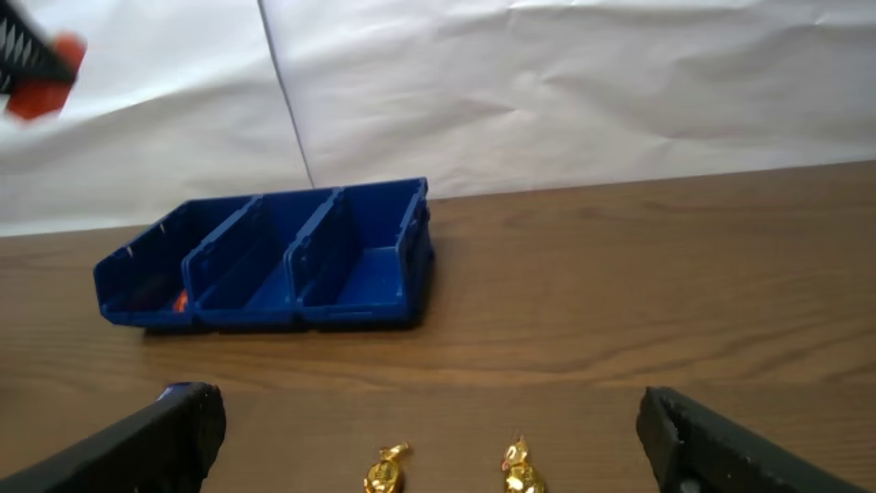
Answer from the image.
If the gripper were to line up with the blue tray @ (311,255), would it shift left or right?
left
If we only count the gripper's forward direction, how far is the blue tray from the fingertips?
That'd be 274 mm.
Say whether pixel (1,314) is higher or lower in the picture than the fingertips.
In the picture, pixel (1,314) appears higher than the fingertips.
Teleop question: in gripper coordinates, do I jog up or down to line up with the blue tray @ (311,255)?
The gripper should go down.
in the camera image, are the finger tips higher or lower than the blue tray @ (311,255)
In the camera image, the finger tips appear lower than the blue tray @ (311,255).
